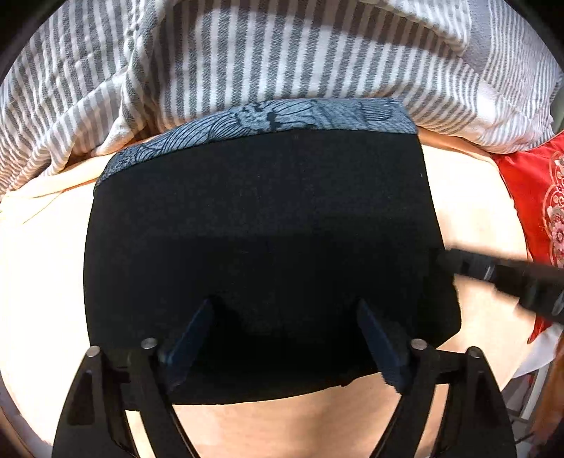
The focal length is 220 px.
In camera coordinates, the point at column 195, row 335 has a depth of 8.7 centimeters.
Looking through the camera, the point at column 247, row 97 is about 15.6 centimeters away.
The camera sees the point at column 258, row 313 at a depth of 12.0 centimeters.
